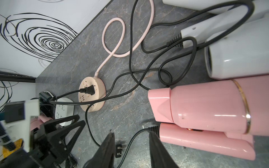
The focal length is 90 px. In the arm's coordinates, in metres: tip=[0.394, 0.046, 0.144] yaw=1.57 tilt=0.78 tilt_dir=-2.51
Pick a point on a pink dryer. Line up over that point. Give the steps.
Pink dryer: at (203, 107)
Going straight down, the gripper lands at: (158, 118)
Error right in the image ≈ 0.068 m
Error up in the image ≈ 0.025 m
Image right, in the arm's axes = (cos(yaw), sin(yaw)) = (cos(1.57), sin(1.57)) = (0.001, 1.000)
Image up, in the arm's axes = (-sin(yaw), cos(yaw)) = (-1.000, 0.001)
Move = error right · image right + error up · image up = 0.068 · (0.001, 1.000) + 0.025 · (-1.000, 0.001) = (-0.025, 0.068) m
New position = tip + move = (0.394, 0.046) + (-0.025, 0.068) = (0.369, 0.114) m
Length of the move = √((-0.025)² + 0.068²) = 0.072 m
Lined up already (within 0.02 m)? 0.072 ≥ 0.02, so no
